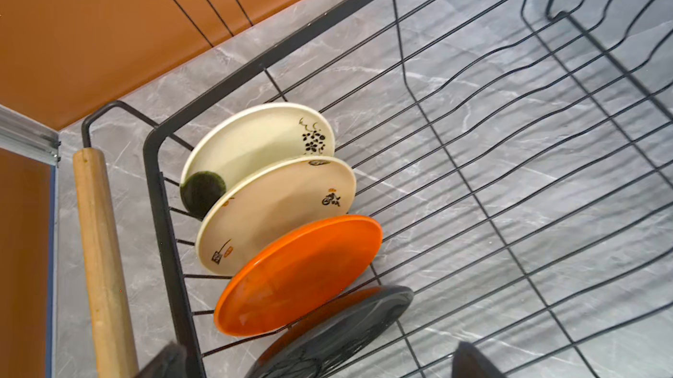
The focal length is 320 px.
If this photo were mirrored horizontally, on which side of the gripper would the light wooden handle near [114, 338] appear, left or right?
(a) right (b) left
(a)
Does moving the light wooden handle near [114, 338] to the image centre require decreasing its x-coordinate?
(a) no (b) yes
(a)
